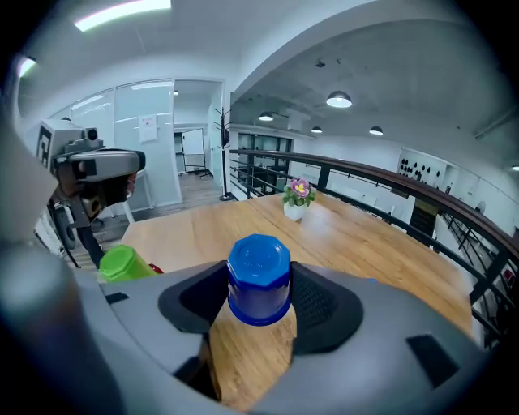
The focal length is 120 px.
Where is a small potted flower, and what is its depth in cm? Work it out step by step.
Position in the image: (298, 194)
Edge pixels: (284, 214), (308, 181)
Size in pixels = sqrt((308 - 284)^2 + (214 - 181)^2) = 41 px
Actual size ≈ 13.8 cm
Depth = focal length * actual size / size in pixels = 120 * 13.8 / 41 = 40.4 cm
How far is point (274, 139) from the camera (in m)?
5.236
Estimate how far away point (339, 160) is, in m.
0.680
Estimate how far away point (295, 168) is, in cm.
592.4
